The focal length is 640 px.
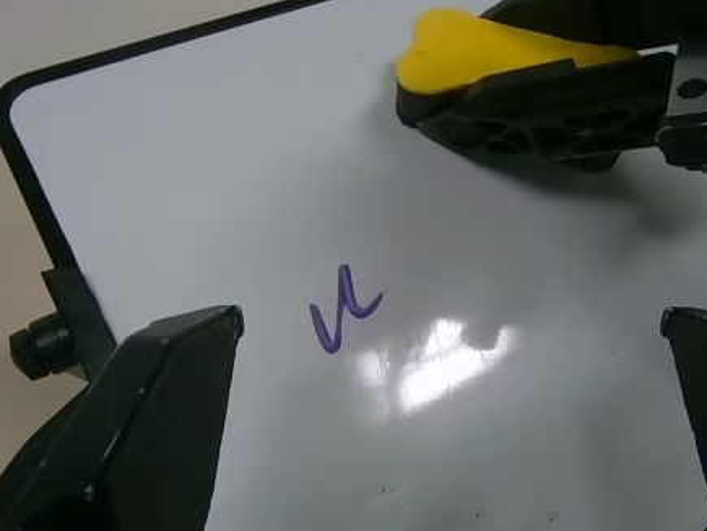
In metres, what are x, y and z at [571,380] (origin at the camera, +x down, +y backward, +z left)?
(0.030, -0.162, -0.057)

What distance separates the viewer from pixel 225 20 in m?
0.201

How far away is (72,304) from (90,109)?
2.31 inches

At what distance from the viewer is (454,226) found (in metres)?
0.182

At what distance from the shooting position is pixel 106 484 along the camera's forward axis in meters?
0.062

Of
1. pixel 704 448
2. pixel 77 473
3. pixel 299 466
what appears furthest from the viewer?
pixel 299 466

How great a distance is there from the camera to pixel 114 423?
0.067 meters

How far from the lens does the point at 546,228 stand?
0.186 m

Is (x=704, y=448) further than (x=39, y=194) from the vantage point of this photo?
No

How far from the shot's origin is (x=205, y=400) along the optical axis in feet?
0.293

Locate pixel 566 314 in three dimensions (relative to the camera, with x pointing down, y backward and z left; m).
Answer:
(0.014, -0.172, -0.059)

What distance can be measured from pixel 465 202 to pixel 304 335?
2.46 inches

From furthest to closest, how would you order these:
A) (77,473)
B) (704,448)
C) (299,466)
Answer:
(299,466), (704,448), (77,473)

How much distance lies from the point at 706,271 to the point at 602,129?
0.187ft

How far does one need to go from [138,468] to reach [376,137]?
14.1cm

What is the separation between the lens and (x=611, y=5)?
175mm

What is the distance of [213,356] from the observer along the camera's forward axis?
0.308 ft

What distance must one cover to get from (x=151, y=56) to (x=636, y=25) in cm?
13.9

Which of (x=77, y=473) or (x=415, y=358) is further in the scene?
(x=415, y=358)

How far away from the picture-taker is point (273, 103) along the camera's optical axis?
0.192m

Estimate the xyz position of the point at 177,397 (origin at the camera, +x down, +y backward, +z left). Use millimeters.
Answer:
(16, -78, 21)

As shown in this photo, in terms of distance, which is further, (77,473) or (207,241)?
(207,241)

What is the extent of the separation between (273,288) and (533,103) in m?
0.084
